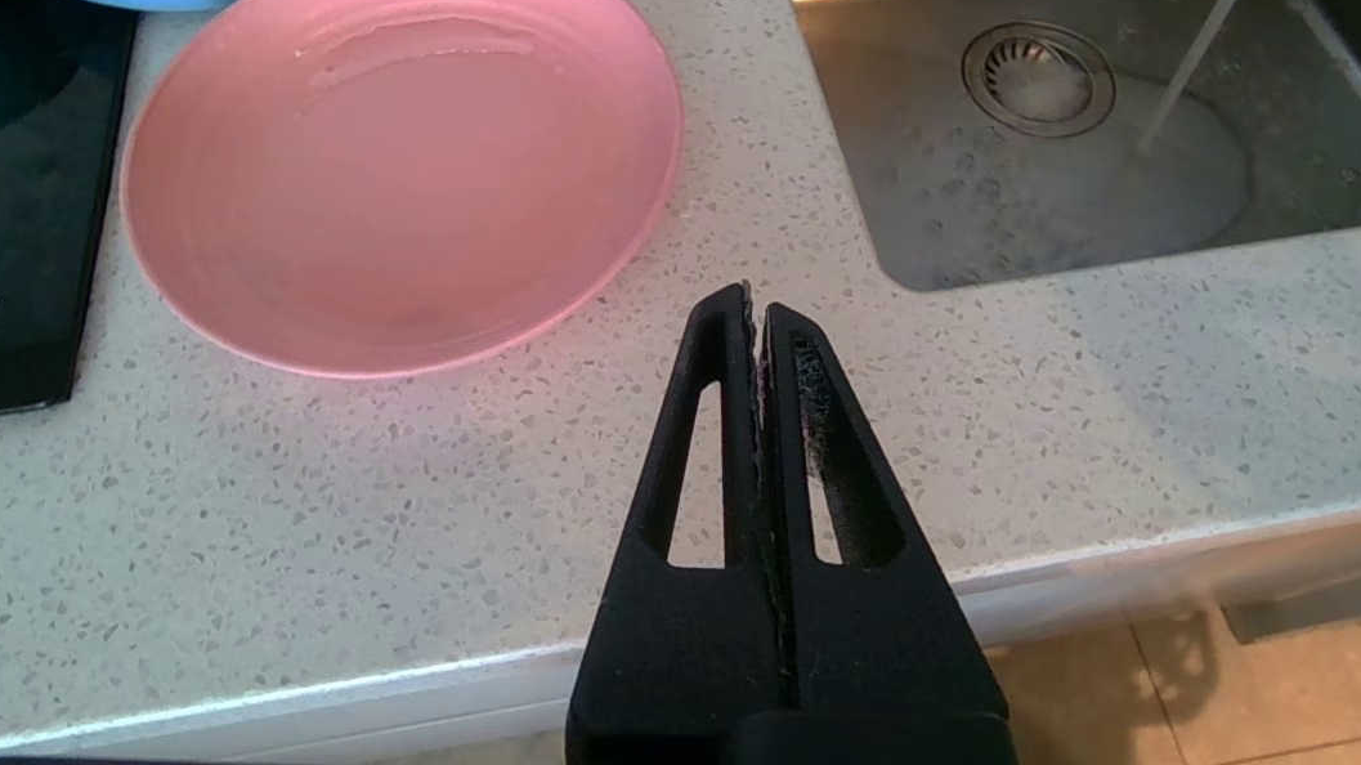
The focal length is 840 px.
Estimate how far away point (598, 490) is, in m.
0.270
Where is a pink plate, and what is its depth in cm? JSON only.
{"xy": [401, 156], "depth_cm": 34.0}
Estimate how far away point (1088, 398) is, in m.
0.278
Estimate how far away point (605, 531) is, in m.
0.265
